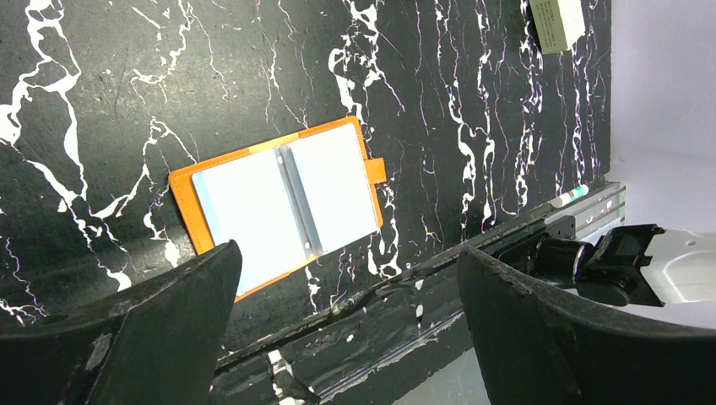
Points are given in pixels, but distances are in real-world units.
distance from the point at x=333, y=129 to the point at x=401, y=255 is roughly 15 cm
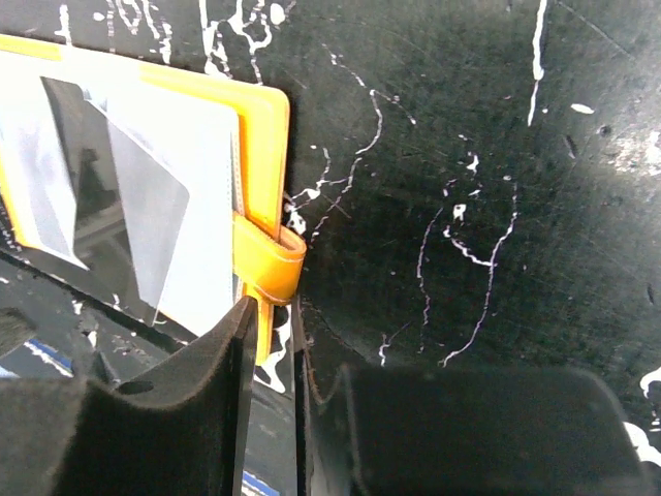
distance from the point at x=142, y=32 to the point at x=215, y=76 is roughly 3 cm
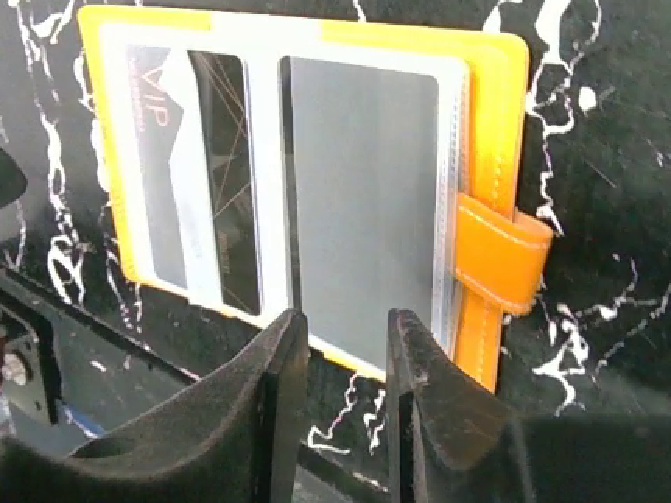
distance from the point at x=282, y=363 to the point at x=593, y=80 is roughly 9 cm
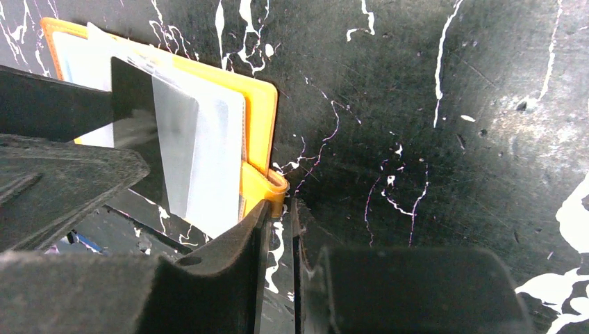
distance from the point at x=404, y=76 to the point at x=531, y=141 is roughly 4 cm
